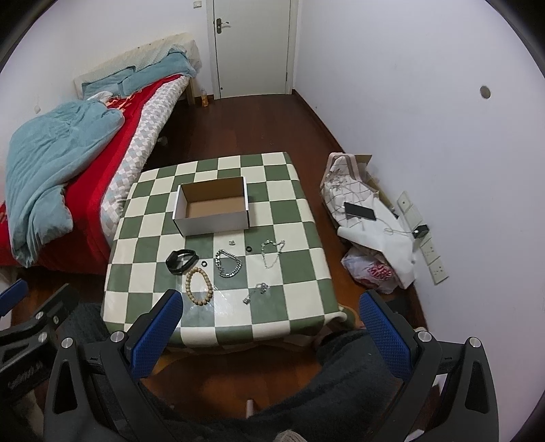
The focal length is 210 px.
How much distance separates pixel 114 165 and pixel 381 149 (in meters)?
1.245

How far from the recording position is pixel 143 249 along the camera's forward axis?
47.8 centimetres

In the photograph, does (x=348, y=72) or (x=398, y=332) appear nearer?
(x=398, y=332)

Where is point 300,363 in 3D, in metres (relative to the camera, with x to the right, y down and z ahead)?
(0.116, 0.521, 0.698)

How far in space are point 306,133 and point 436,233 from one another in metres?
1.328

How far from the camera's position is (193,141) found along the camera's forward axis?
59.70 inches

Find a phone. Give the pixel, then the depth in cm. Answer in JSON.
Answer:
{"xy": [360, 211], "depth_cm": 87.1}

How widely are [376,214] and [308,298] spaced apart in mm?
644

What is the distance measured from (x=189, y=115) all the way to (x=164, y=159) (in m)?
0.807

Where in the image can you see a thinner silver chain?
[273,252]

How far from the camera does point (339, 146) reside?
1.400m

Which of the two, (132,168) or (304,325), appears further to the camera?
(132,168)

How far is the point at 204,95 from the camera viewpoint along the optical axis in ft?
6.287

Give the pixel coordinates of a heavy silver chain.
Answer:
[229,264]

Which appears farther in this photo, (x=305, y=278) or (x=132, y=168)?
(x=132, y=168)

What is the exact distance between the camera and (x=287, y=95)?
2.165m

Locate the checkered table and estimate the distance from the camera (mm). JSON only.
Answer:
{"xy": [300, 218], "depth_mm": 546}

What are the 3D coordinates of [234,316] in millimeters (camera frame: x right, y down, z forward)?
(-75, 174, 400)

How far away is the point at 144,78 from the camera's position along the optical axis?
4.266 ft

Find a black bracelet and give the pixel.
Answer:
[181,261]

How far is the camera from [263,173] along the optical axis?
25.21 inches

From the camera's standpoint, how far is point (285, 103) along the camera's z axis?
2001mm

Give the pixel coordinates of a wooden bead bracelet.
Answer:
(199, 283)
